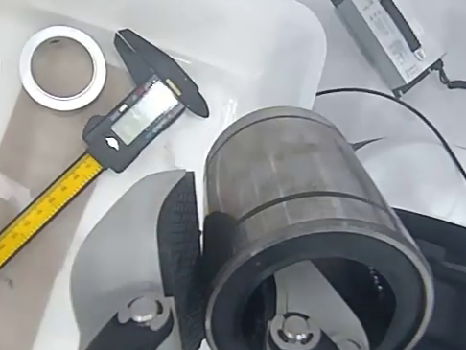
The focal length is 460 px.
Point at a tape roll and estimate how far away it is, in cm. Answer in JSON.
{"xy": [79, 101], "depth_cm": 27.3}
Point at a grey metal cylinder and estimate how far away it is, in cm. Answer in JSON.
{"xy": [288, 189], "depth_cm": 11.7}
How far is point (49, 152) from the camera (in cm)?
28.4
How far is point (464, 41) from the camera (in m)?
1.15
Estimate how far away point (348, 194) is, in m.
0.11
